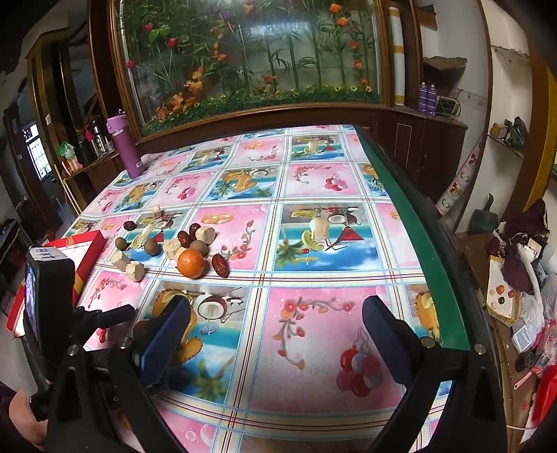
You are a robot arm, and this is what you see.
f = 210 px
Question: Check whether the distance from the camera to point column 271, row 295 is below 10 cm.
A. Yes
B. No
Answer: B. No

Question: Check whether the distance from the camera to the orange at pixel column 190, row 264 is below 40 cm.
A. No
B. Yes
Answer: B. Yes

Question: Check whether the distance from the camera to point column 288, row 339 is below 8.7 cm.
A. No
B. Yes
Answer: A. No

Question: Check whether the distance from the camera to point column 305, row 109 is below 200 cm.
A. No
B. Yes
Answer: B. Yes

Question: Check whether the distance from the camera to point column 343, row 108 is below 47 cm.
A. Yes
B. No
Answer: B. No

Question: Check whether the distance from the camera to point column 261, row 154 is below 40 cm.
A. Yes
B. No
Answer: B. No

